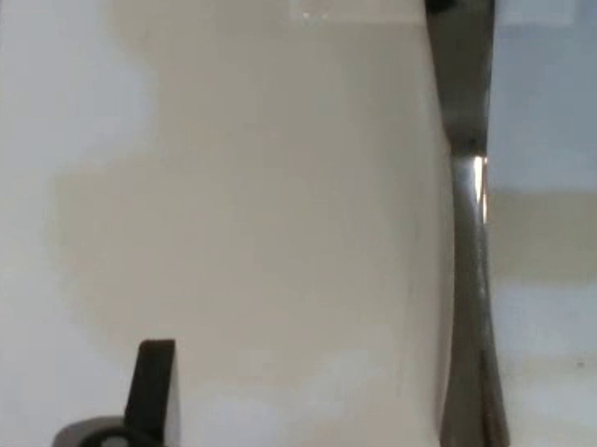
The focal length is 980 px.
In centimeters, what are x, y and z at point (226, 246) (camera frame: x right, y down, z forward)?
(-2.3, 0.8, 31.4)

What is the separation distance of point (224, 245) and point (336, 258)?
0.036 meters

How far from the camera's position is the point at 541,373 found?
1.011 feet

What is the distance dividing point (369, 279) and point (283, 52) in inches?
2.98

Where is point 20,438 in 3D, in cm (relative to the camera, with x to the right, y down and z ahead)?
(-10.3, 8.0, 36.1)

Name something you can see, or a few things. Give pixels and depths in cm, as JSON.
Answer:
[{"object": "knife", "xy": [466, 178], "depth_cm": 28.5}]

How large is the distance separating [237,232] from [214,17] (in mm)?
69

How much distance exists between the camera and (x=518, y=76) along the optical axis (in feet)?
0.903

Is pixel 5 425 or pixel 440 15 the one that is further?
pixel 5 425

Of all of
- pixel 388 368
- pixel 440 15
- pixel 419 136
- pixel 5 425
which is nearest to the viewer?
pixel 440 15

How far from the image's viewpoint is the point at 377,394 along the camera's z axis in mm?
323

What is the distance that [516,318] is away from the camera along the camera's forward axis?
30.2 centimetres

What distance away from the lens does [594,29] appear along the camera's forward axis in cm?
26.7

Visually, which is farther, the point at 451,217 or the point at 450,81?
the point at 451,217

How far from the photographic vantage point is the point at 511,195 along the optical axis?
0.288 meters

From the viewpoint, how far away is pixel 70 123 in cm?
30.8

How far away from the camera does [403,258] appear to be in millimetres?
303
